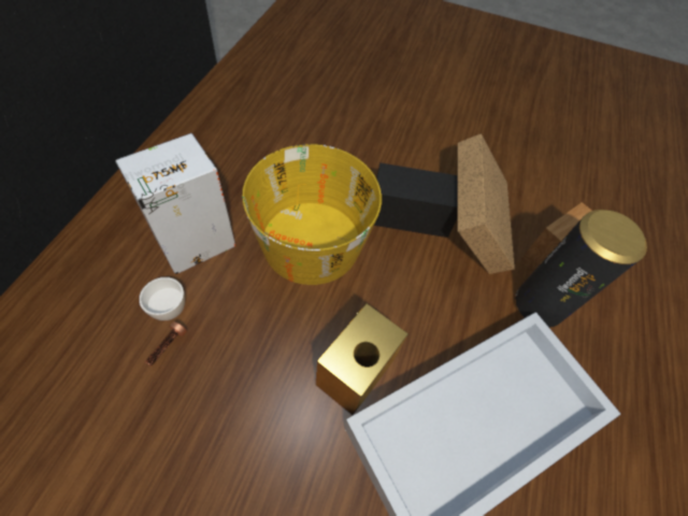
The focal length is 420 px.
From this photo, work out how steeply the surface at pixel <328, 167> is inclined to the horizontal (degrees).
82 deg
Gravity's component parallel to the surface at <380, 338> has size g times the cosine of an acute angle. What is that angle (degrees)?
90 deg
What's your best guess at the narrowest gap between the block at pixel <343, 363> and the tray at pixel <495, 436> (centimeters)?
0.4 cm
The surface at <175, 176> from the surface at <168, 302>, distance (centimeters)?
13.2 cm
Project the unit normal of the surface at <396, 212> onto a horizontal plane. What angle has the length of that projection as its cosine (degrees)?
0 deg
